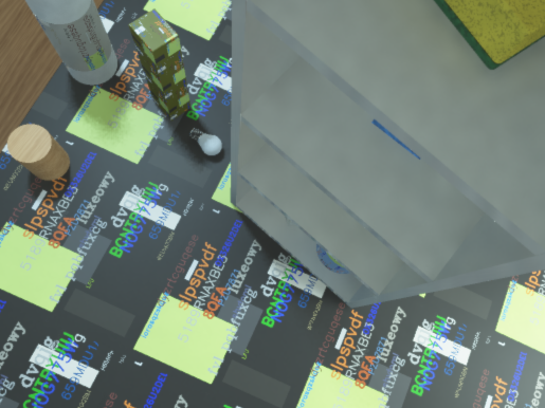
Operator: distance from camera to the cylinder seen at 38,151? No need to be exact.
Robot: around 65 centimetres
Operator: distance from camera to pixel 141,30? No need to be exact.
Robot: around 58 centimetres
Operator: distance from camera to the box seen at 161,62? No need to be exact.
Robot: around 60 centimetres
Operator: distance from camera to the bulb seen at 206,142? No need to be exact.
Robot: around 72 centimetres
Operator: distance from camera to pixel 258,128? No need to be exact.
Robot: around 42 centimetres
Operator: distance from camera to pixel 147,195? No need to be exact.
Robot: around 72 centimetres
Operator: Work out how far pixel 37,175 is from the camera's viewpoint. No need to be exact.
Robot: around 70 centimetres
